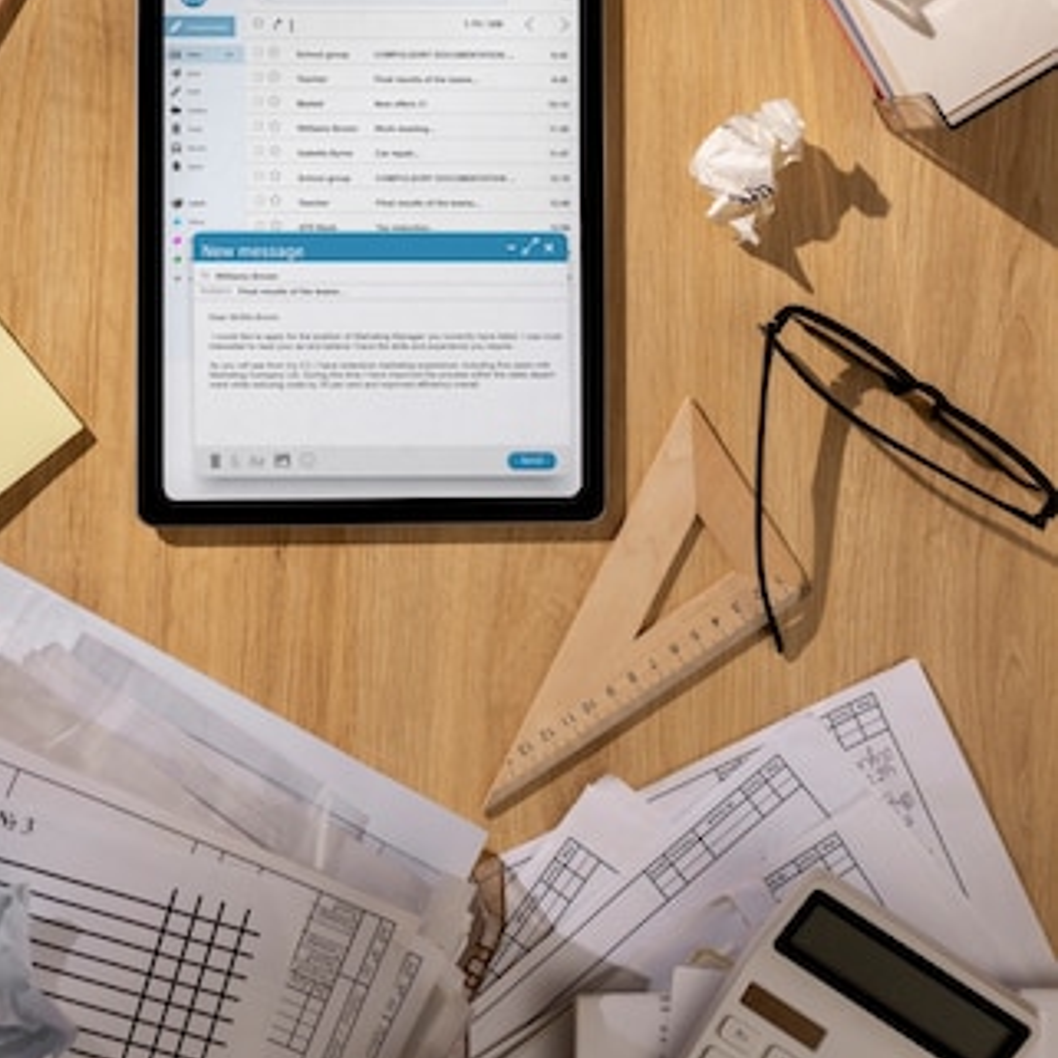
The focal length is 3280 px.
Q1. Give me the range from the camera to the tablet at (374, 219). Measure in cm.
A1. 129.6

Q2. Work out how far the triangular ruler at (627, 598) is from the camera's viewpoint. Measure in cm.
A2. 129.7

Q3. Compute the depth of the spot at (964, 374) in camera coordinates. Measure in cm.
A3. 131.1

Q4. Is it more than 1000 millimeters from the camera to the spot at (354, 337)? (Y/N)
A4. Y.

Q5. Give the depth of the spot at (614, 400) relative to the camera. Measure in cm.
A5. 130.2

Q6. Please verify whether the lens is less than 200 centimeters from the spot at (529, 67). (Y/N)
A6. Y.

